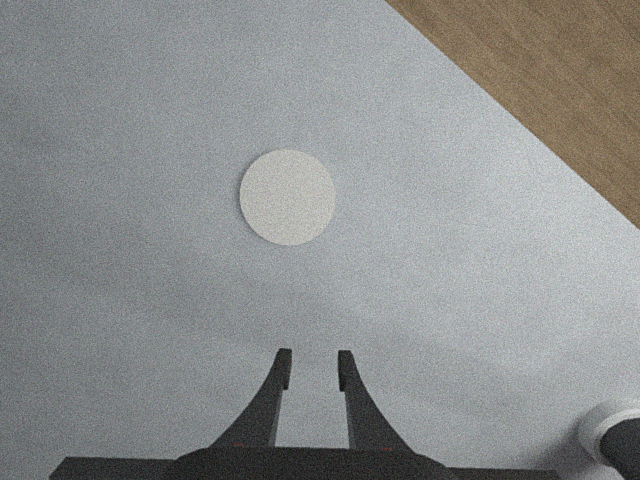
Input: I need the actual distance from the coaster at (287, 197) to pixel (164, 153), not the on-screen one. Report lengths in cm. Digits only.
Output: 12.9
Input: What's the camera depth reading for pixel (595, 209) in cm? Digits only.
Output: 30.7
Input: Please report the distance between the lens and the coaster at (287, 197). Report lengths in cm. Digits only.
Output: 30.8
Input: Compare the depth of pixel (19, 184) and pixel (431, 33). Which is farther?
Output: pixel (431, 33)
